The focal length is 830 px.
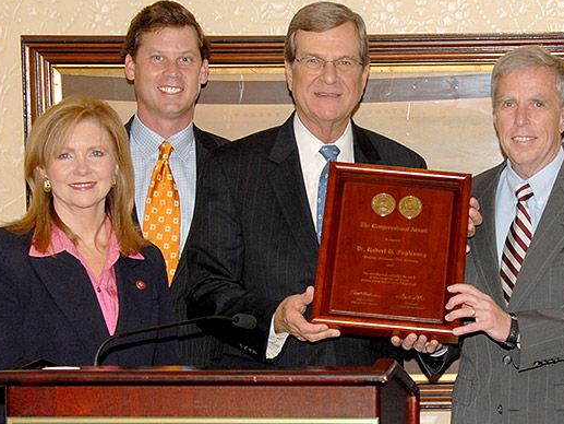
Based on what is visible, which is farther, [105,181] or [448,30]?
[448,30]

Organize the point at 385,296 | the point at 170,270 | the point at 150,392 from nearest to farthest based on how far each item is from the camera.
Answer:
the point at 150,392 < the point at 385,296 < the point at 170,270

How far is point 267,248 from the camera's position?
265 cm

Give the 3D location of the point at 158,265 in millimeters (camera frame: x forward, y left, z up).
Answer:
(2569, 381, -163)

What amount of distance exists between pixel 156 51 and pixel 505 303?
1502 mm

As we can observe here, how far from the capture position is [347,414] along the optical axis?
65.1 inches

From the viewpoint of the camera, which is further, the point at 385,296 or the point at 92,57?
the point at 92,57

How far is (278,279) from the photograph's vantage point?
263 cm

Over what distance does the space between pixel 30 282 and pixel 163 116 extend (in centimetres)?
98

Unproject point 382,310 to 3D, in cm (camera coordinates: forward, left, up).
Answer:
(230, -28, -27)

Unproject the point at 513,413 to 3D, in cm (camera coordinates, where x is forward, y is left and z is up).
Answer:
(246, -69, -60)

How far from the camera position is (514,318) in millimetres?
2398

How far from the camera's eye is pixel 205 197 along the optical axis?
277 centimetres

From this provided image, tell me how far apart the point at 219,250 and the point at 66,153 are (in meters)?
0.57

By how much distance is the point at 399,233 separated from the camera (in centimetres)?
235

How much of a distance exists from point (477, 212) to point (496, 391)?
1.79 ft

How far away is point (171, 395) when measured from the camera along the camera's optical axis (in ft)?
5.50

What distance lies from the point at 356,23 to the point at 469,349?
1113 millimetres

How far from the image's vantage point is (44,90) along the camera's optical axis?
3353 mm

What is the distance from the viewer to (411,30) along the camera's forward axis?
11.0ft

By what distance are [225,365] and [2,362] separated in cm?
84

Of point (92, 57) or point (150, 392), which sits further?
point (92, 57)

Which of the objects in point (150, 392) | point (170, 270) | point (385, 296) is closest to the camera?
point (150, 392)
